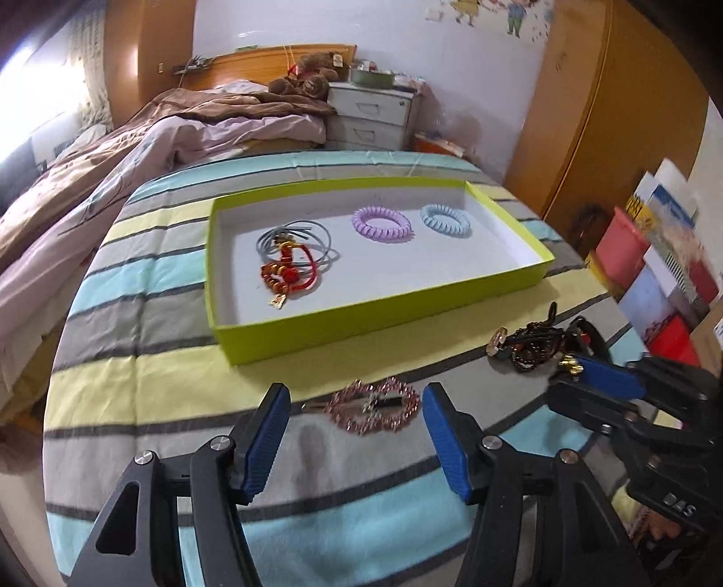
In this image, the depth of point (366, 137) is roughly 1.113 m.
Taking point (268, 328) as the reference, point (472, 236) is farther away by 0.135 m.
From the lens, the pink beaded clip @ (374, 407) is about 0.139 m away.
